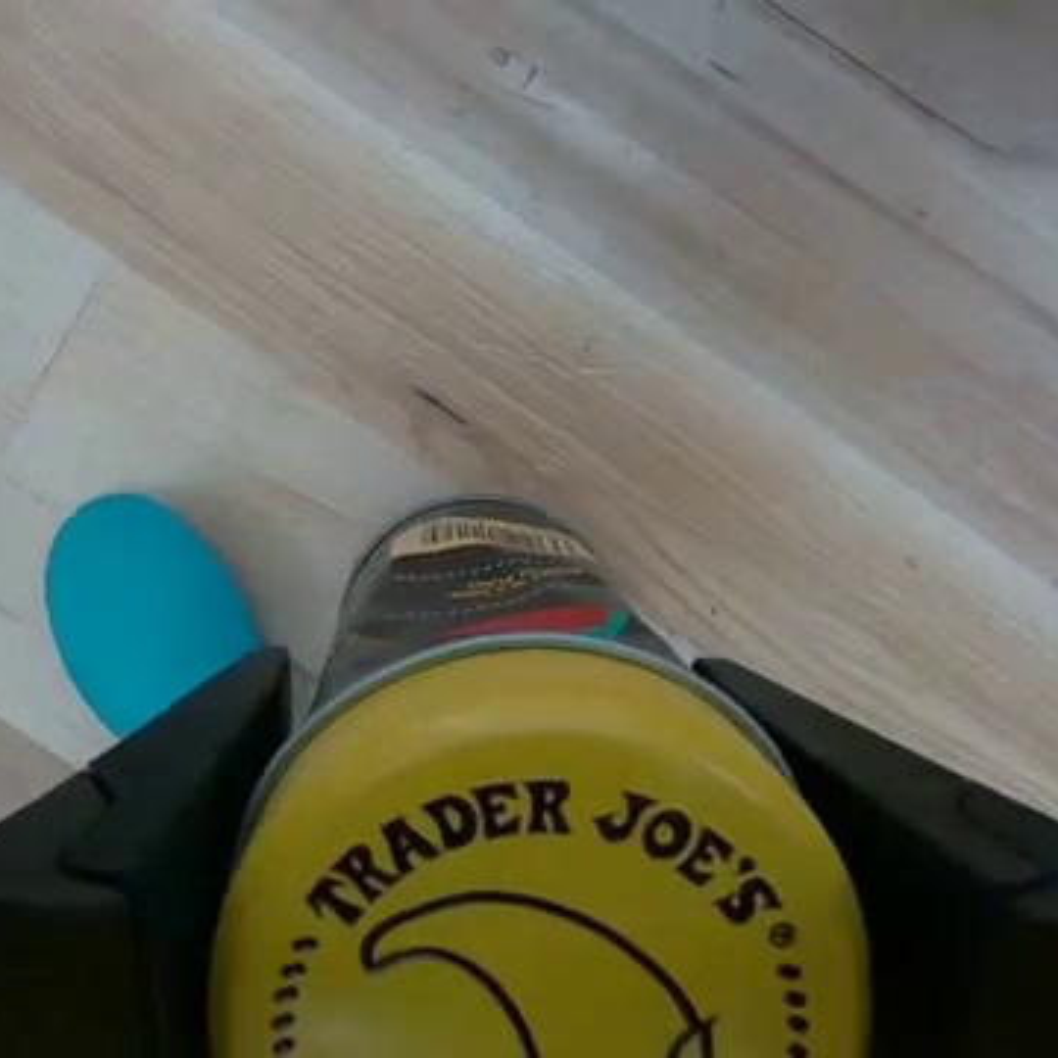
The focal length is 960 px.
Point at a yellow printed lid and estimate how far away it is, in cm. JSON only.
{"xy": [539, 883], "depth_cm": 6.1}
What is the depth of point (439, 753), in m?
0.061
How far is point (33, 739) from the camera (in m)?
0.186
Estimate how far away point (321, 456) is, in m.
0.171
